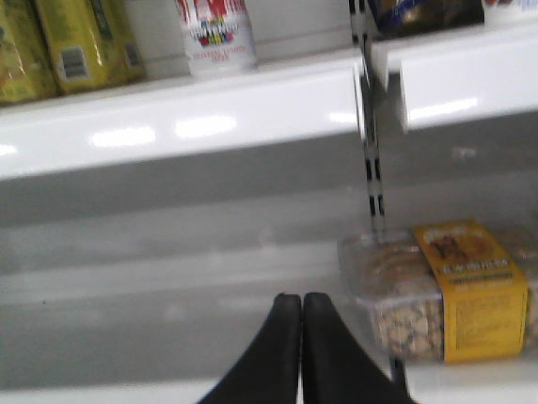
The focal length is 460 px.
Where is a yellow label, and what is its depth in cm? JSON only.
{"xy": [483, 286], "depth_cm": 40.6}
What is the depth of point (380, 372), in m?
0.081
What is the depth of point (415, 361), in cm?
46.5
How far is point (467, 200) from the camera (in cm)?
60.2
